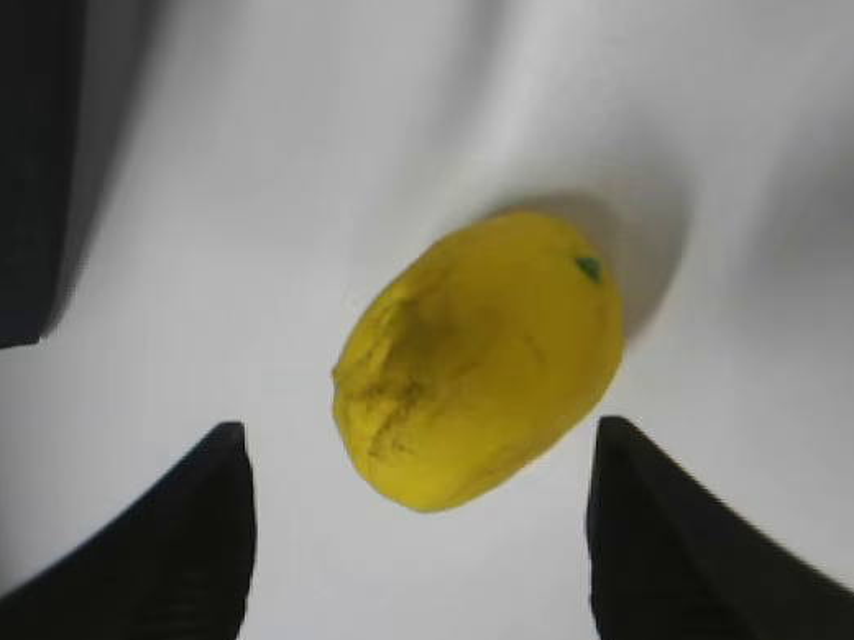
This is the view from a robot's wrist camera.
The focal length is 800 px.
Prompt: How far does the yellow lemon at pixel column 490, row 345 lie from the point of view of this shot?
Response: 13.8 cm.

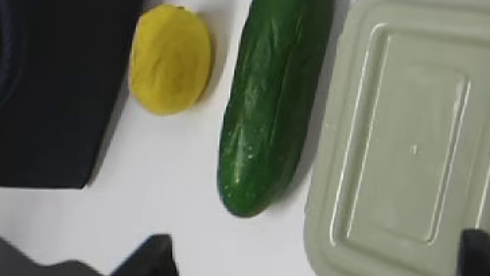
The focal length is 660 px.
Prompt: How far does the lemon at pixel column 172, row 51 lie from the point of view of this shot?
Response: 38.6 cm.

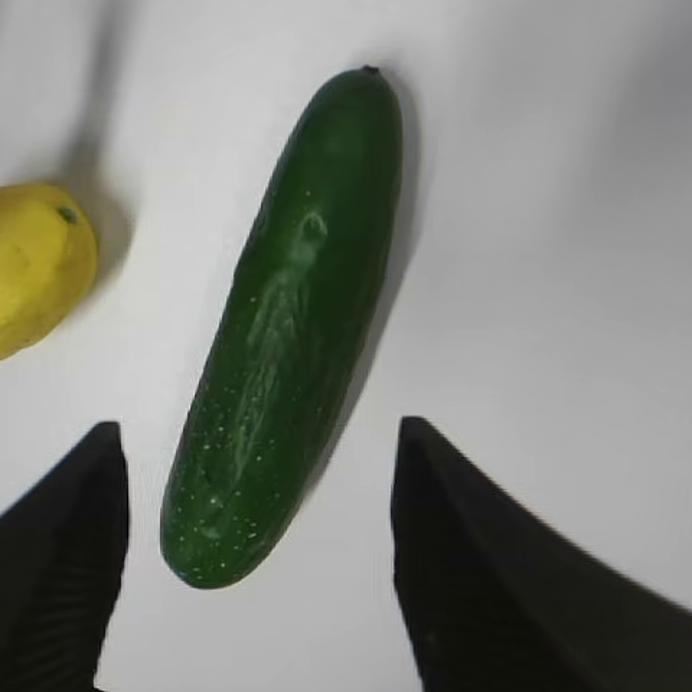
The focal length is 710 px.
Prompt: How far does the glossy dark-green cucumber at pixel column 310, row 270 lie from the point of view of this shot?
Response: 18.5 cm.

